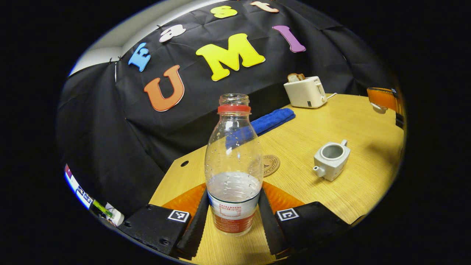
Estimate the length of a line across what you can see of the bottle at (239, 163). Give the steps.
Physical span ≈ 5.4 cm
Endpoints: (204, 165), (263, 163)
Apparent span = √((263 - 204)² + (165 - 163)²) = 59 px
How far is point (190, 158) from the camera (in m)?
0.591
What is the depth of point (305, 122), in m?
0.405
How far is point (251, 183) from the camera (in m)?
0.096
